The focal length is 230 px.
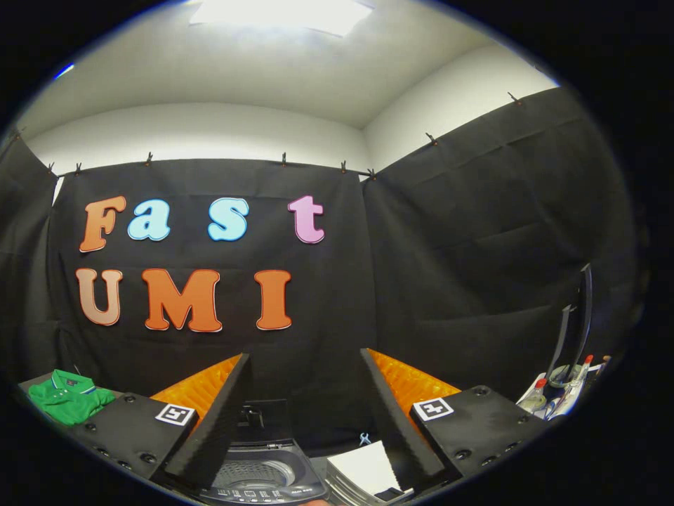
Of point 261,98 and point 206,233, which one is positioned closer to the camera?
point 206,233

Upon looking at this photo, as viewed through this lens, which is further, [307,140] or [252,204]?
[307,140]

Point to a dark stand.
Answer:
(576, 323)

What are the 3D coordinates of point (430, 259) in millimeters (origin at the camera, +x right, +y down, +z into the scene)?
(456, 32, 1052)

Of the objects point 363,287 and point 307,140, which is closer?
point 363,287

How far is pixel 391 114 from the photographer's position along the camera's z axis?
213.6 centimetres

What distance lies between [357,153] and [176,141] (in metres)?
2.013

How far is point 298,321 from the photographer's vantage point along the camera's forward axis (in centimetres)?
105.8

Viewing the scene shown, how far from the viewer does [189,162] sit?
1048mm

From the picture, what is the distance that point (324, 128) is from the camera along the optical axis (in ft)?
8.005

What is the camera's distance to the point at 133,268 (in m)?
0.782

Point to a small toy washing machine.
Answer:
[260, 474]

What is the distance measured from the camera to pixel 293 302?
1.075 meters

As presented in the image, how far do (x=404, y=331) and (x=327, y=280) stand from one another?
509 mm

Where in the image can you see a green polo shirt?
(68, 398)

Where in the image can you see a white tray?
[559, 410]

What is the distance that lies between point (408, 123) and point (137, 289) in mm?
2688

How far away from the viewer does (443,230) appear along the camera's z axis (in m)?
0.998

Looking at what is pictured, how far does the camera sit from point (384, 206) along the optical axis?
4.404 feet

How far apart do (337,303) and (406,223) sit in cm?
61.1

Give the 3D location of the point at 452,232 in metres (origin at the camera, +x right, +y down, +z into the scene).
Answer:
(0.530, -0.107, 0.955)
